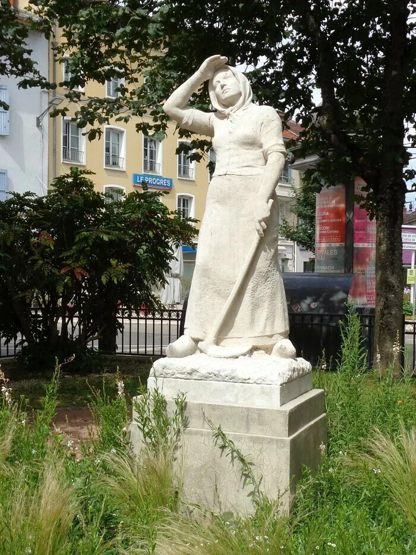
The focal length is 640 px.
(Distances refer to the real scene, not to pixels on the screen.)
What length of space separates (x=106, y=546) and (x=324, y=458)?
1907 mm

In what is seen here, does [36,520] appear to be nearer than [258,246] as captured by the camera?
Yes

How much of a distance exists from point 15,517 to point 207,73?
11.2ft

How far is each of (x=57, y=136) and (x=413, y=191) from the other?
23.8 meters

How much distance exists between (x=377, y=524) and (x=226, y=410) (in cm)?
113

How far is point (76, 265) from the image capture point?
9781mm

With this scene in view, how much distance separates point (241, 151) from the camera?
4734 mm

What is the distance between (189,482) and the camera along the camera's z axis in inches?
165

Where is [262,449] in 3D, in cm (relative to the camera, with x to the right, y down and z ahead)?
(34, 108, 400)

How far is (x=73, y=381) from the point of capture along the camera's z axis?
32.5 ft

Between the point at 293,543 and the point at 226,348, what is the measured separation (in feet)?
5.15

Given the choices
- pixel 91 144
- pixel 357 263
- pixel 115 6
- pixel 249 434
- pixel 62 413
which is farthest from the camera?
pixel 91 144

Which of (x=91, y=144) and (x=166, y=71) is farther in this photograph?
(x=91, y=144)

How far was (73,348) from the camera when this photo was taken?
10.8 m

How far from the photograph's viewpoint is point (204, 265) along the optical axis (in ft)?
15.4

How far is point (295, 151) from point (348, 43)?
8.77ft

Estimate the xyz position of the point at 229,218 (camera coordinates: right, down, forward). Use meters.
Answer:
(0.15, -0.43, 4.67)

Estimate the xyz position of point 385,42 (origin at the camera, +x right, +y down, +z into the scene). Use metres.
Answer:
(2.69, -3.56, 9.69)

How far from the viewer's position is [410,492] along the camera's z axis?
12.8 feet

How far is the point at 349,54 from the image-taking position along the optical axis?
9867 millimetres

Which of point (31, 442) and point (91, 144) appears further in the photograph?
point (91, 144)

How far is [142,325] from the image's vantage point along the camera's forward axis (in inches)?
1025

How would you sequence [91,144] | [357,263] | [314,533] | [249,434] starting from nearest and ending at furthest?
[314,533] → [249,434] → [357,263] → [91,144]
